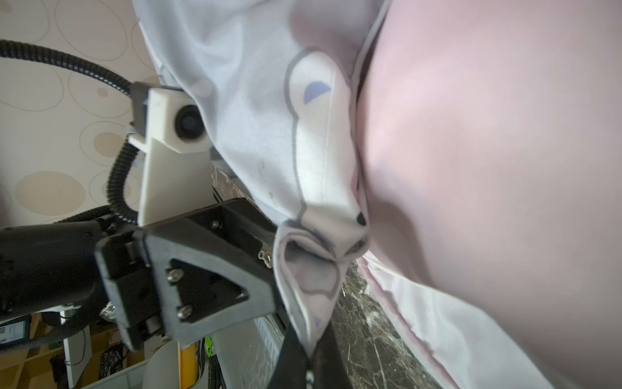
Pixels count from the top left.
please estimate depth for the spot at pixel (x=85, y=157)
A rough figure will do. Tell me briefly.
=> Measured from the camera, the spot at pixel (x=85, y=157) is 48cm away.
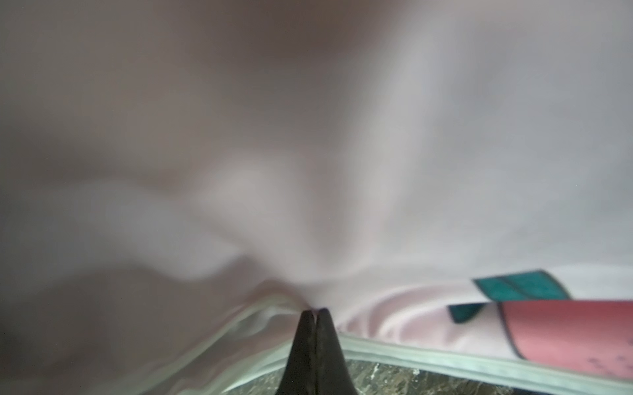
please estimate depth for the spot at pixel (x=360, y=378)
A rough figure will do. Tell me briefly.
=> Measured from the camera, the spot at pixel (x=360, y=378) is 13cm away.
